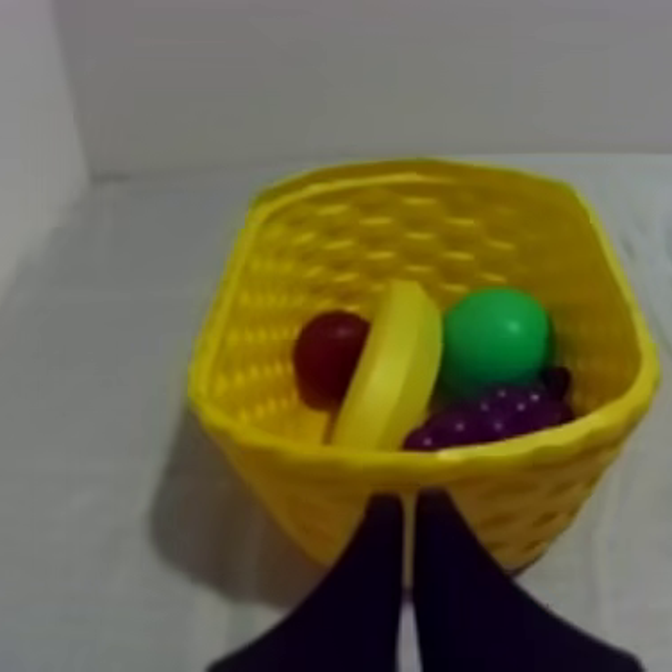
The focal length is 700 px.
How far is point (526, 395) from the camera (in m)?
0.308
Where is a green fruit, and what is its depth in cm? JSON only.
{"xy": [494, 340], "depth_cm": 34.2}
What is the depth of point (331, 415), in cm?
37.8
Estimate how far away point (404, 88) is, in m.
0.633
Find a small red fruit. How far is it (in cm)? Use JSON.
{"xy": [327, 352], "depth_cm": 36.9}
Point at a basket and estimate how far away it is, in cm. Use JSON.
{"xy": [327, 481], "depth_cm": 23.2}
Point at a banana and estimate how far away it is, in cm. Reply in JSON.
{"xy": [390, 369], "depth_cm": 32.0}
